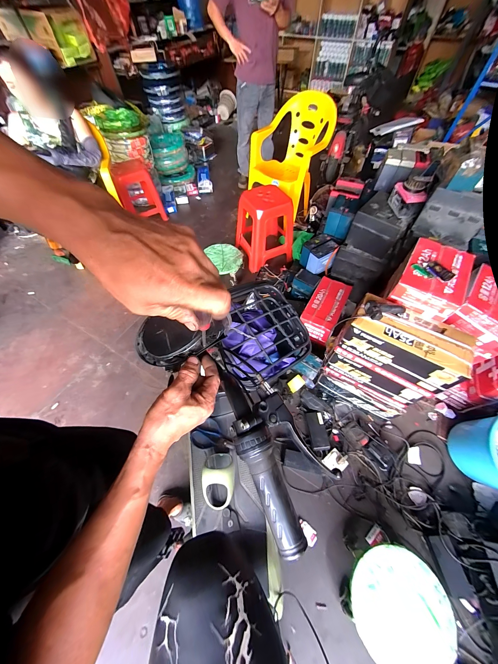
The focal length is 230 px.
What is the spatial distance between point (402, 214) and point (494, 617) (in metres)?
1.555

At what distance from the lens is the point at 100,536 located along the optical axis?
23.0cm

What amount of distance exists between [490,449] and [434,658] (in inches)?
26.95

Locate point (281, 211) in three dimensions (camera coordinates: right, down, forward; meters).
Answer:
(0.207, -0.760, 1.459)

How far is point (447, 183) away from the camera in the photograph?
0.914 meters

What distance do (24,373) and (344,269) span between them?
1997 millimetres

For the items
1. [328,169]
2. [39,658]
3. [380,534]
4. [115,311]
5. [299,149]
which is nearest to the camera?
[39,658]

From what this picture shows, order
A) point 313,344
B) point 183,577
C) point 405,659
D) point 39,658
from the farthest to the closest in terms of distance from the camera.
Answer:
point 313,344
point 405,659
point 183,577
point 39,658

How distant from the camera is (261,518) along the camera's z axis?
2.424ft

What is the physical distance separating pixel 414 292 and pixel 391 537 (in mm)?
996

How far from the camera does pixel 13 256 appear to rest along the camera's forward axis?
6.154ft

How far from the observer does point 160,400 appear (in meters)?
0.289

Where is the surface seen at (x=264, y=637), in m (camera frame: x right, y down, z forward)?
(0.023, 0.458, 0.346)

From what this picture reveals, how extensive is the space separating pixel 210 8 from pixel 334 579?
3.234 metres

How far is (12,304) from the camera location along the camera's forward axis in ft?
5.309

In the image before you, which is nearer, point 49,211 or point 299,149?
point 49,211

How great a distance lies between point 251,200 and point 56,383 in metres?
1.625

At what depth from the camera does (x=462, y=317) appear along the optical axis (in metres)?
0.870

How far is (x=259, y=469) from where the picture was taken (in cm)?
26.3

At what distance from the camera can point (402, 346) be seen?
2.585 feet

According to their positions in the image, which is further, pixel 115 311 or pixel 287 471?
pixel 115 311

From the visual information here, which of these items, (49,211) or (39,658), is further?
(39,658)

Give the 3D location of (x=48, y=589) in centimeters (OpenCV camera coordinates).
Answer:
(-18.3, 23.5, 21.1)
